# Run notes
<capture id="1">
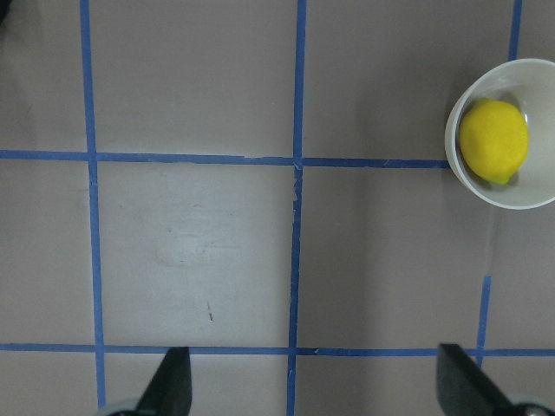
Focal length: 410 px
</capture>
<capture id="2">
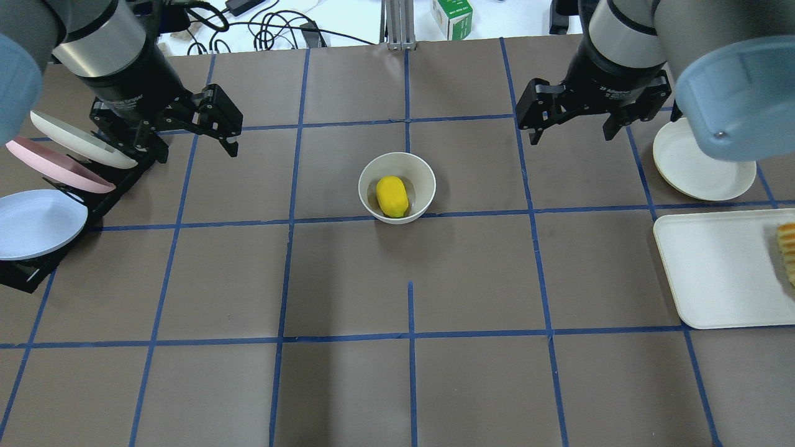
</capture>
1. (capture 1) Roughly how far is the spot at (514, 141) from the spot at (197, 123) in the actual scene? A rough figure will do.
About 34 centimeters.
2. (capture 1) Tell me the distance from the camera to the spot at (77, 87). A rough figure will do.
About 45 centimeters.
